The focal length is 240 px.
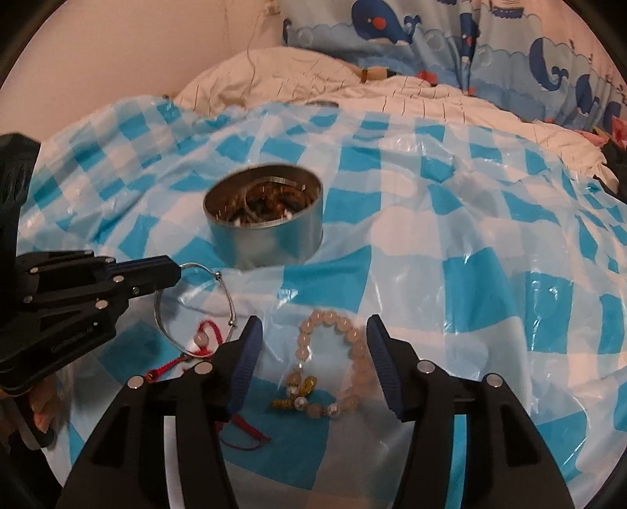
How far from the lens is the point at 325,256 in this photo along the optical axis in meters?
0.187

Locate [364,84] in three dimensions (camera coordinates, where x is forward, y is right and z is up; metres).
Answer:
(0.637, 0.166, 0.599)

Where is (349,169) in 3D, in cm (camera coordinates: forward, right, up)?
(29.1, 4.5, 12.0)

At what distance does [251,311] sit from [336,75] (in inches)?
36.13

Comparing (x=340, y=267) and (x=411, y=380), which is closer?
(x=411, y=380)

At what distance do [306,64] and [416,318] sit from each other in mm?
1018

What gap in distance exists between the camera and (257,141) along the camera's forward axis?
0.337 metres

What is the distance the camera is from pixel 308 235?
0.593ft

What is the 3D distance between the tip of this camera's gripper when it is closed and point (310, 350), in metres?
0.017

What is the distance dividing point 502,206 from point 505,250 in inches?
2.46

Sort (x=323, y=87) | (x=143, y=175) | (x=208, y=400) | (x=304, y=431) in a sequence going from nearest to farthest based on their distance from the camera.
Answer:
(x=208, y=400)
(x=304, y=431)
(x=143, y=175)
(x=323, y=87)

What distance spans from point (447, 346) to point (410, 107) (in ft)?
2.056

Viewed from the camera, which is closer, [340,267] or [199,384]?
[199,384]

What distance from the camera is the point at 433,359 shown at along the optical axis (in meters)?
0.115

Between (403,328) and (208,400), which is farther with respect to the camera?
(403,328)

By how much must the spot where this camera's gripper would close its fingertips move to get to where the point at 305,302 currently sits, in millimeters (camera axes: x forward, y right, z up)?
(22, -7, 12)

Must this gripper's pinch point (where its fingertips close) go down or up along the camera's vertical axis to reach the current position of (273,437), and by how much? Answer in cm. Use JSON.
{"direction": "down", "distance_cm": 5.2}

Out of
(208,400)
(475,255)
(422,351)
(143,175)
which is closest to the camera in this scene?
(208,400)

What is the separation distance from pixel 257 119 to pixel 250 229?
35.9 cm

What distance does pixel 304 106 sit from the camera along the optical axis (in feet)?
1.572

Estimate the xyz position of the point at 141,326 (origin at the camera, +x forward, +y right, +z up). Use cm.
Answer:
(15.3, -14.0, -5.2)

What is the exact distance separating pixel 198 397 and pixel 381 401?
0.088m

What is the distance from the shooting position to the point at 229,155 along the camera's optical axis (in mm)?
329

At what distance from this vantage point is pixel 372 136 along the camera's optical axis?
0.382 metres

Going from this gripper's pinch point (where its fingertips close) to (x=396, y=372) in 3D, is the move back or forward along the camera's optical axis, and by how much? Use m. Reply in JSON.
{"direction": "back", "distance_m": 0.053}

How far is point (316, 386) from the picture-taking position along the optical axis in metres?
0.120

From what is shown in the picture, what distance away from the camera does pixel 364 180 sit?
26.7 centimetres
